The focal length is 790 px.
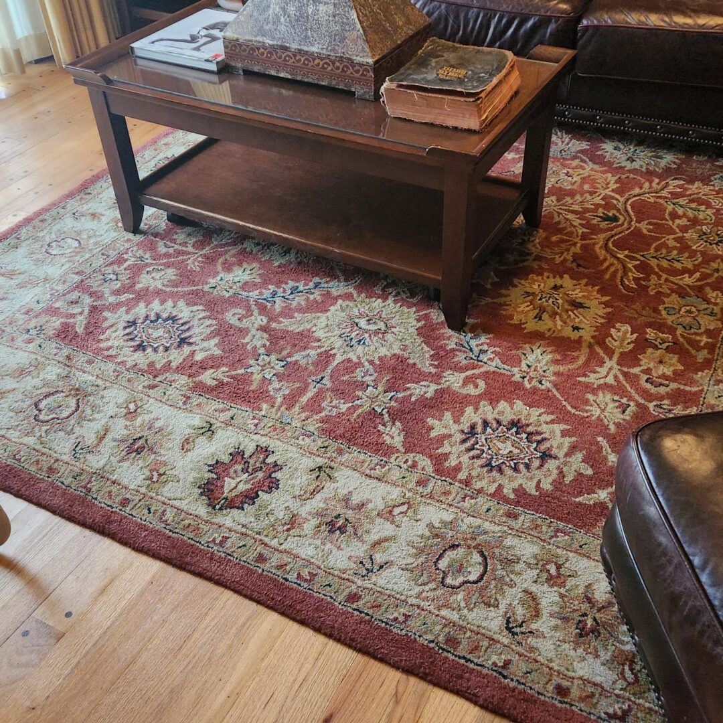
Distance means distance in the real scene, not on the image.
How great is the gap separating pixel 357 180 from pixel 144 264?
2.01ft

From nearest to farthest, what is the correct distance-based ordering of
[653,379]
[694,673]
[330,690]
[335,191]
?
[694,673] < [330,690] < [653,379] < [335,191]

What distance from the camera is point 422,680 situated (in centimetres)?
118

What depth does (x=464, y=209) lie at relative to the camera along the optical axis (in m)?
1.61

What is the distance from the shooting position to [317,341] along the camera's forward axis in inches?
71.2

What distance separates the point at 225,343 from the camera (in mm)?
1812

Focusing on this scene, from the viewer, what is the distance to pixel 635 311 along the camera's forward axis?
1.86 meters

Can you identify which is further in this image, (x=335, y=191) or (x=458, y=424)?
(x=335, y=191)

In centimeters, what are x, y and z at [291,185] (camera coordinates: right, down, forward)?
(-19, -47, 211)

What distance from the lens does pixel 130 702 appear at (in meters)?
1.17

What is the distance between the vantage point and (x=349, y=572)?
1325 mm

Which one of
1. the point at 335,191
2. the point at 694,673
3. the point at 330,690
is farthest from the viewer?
the point at 335,191

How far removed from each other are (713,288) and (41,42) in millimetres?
2812

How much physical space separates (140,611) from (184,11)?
1661 mm

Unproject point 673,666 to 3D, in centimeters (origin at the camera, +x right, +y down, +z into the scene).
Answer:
(41, 40, 103)

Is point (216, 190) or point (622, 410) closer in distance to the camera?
point (622, 410)

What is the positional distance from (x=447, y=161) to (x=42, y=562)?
1.05m

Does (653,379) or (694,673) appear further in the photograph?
(653,379)

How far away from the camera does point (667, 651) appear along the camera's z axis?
1.04 metres

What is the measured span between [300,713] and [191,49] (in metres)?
1.53

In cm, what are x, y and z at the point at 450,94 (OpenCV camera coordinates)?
(18, -53, 157)

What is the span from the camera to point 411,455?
1527 millimetres

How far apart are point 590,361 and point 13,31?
264 centimetres
